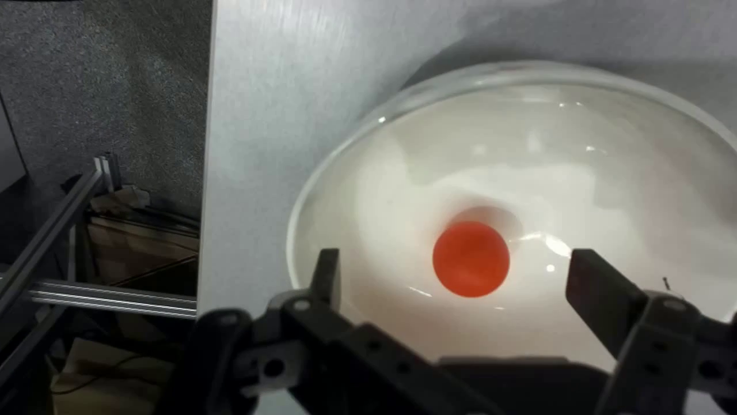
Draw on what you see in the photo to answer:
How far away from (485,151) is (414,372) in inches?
5.49

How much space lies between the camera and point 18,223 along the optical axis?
5.016ft

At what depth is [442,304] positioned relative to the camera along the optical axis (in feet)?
0.807

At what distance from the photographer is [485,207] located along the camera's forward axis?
0.725 feet

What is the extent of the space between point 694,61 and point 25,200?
6.009ft

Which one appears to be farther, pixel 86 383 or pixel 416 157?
pixel 86 383

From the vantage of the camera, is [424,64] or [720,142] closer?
[720,142]

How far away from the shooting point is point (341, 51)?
0.631 ft

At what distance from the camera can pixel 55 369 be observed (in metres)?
1.854

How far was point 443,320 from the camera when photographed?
0.243m

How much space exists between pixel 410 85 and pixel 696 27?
0.118 meters

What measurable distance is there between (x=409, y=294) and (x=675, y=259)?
0.127 metres

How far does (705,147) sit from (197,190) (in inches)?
54.01

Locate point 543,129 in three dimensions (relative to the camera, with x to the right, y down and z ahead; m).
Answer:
(0.078, -0.035, 0.189)

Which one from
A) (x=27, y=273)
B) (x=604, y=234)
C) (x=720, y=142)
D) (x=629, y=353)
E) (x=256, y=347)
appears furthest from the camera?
(x=27, y=273)

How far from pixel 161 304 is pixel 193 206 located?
42.3cm

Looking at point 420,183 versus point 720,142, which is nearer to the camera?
point 720,142

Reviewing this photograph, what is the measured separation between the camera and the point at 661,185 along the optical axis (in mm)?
175

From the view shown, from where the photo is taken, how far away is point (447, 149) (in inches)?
7.90

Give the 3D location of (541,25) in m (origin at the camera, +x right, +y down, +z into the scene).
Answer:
(0.072, -0.077, 0.177)

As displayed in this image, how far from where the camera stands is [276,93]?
0.685 ft

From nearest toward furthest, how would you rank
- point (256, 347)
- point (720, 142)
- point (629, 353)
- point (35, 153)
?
point (629, 353)
point (256, 347)
point (720, 142)
point (35, 153)

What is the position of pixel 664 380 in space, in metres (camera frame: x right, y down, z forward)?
(0.057, 0.033, 0.081)
